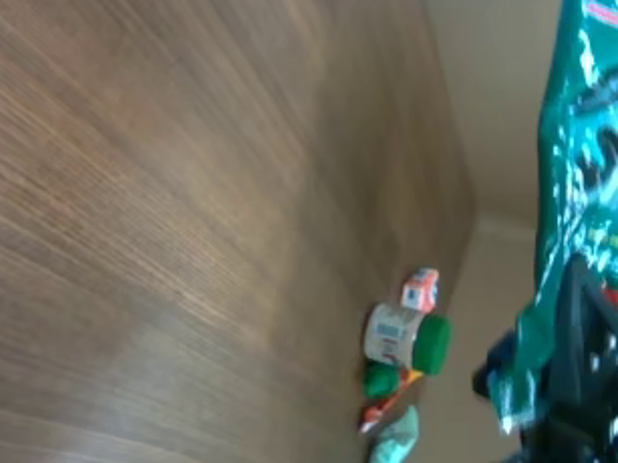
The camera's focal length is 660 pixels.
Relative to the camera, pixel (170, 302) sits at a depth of 0.412 m.
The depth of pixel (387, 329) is 0.683 m.
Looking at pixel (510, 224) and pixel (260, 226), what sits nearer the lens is pixel (260, 226).
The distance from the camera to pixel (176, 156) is 0.389 m.
